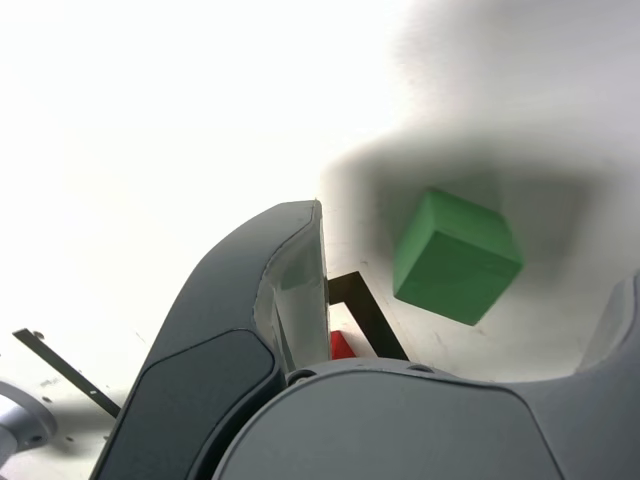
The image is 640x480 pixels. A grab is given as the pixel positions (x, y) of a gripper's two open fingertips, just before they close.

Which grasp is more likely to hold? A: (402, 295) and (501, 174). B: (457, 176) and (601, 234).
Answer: A

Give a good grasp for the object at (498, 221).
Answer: [[378, 241], [521, 233]]

